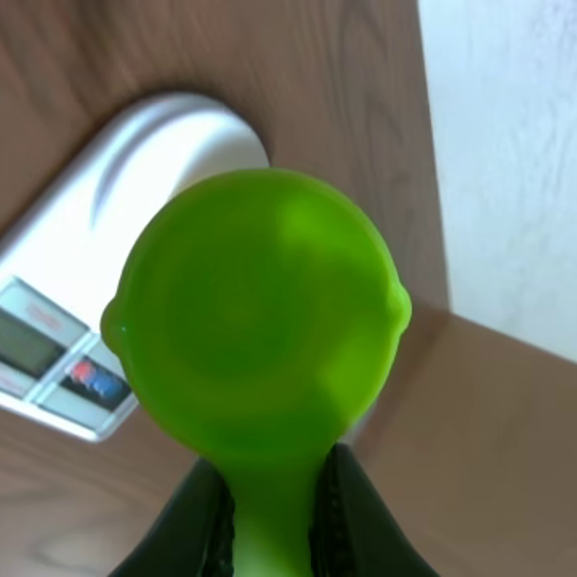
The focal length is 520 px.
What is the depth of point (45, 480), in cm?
35.6
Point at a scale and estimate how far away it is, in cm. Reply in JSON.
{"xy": [7, 343], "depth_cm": 27.0}
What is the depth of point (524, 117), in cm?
55.4
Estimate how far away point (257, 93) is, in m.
0.372
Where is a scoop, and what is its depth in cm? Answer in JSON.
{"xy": [255, 318], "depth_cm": 7.9}
